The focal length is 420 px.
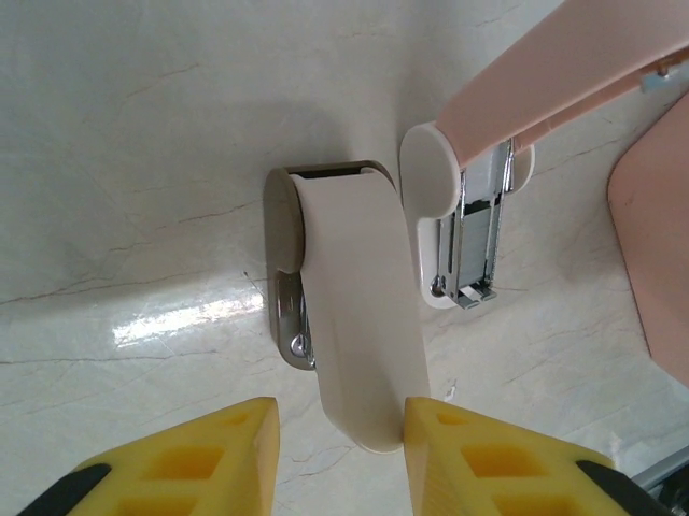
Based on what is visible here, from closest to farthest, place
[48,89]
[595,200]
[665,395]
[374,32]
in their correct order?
[48,89] < [374,32] < [595,200] < [665,395]

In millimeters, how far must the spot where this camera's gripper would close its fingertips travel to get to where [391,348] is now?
19

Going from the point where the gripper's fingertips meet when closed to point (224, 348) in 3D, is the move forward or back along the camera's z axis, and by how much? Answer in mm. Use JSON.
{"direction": "forward", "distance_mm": 34}

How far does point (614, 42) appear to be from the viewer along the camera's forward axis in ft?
0.204

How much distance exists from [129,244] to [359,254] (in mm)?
57

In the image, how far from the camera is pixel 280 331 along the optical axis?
4.92 inches

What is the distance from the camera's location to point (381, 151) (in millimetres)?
122

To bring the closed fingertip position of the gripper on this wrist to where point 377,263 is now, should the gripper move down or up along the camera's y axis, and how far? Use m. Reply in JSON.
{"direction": "up", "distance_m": 0.034}

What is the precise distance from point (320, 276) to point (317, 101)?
0.156ft

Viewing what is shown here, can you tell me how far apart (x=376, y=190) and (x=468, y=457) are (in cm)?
5.7

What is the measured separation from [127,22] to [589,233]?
0.180 meters

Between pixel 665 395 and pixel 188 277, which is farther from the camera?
pixel 665 395

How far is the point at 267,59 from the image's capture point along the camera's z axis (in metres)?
0.100

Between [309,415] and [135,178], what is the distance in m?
0.100

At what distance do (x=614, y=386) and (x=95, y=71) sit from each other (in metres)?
0.290

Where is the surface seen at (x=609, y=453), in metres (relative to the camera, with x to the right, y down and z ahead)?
(0.186, 0.133, 0.286)

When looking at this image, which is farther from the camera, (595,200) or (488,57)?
(595,200)

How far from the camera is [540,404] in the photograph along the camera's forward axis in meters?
0.219

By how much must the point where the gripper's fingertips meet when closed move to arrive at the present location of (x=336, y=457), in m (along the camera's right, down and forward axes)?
(-0.002, 0.044, 0.075)

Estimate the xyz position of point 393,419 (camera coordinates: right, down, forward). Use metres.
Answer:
(0.012, 0.035, 0.092)

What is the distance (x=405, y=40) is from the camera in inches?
4.39

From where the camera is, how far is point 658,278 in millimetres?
177

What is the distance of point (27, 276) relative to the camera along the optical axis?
9.7 cm

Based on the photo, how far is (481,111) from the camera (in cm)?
9.1

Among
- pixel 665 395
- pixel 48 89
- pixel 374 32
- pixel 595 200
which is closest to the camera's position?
pixel 48 89

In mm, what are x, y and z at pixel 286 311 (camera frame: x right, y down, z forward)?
(-15, 15, 120)
